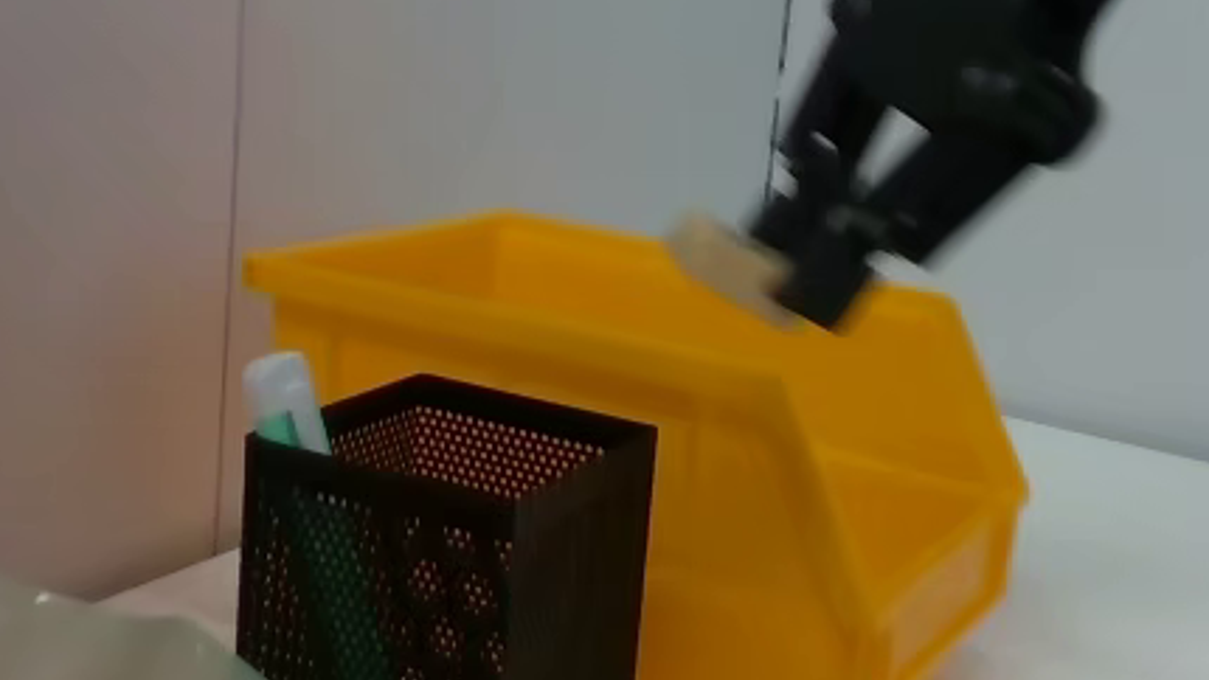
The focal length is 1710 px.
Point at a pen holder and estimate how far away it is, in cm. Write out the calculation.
Position in the image: (440, 599)
Opposite edges: (241, 642), (634, 658)
Size in pixels = sqrt((634 - 241)^2 + (658 - 642)^2) = 393 px
Real size: about 9.5 cm
Depth = focal length * real size / size in pixels = 1710 * 9.5 / 393 = 41.3 cm
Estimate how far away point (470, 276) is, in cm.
62.0
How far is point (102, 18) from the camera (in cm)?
52.6
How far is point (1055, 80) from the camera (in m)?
0.366
